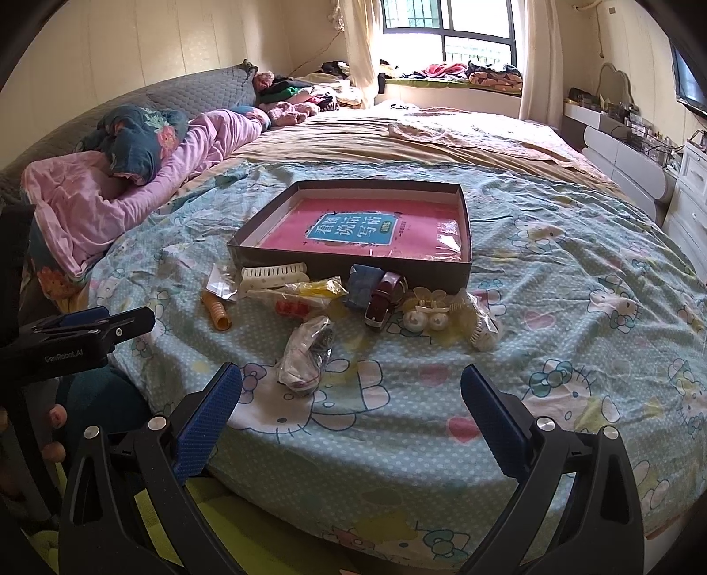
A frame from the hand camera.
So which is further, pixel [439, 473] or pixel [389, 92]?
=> Pixel [389, 92]
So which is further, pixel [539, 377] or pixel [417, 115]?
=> Pixel [417, 115]
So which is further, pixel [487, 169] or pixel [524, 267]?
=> Pixel [487, 169]
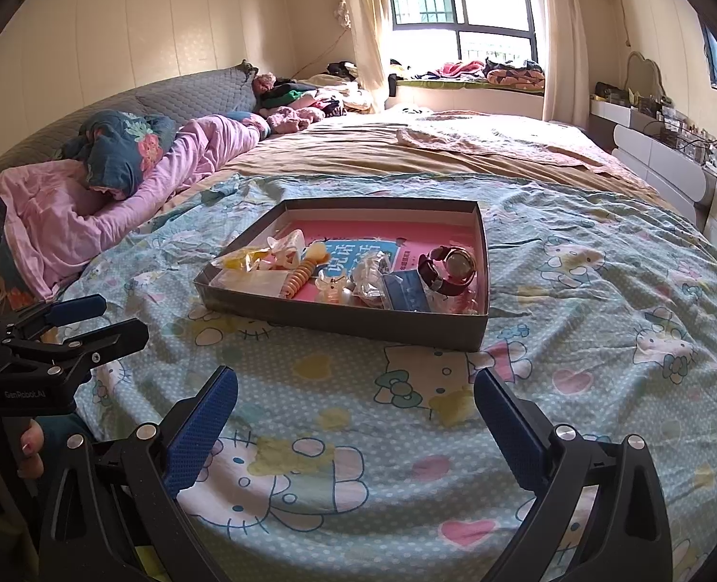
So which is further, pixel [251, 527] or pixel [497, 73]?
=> Pixel [497, 73]
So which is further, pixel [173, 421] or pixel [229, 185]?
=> Pixel [229, 185]
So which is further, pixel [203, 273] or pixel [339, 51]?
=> Pixel [339, 51]
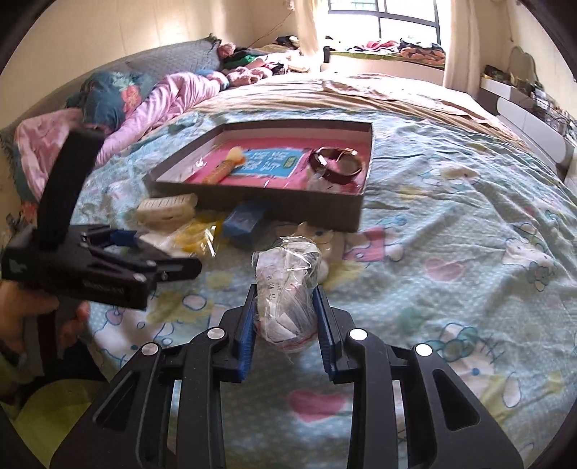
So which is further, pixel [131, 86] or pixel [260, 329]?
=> Pixel [131, 86]
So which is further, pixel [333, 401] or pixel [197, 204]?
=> Pixel [197, 204]
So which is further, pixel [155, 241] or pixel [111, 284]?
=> Pixel [155, 241]
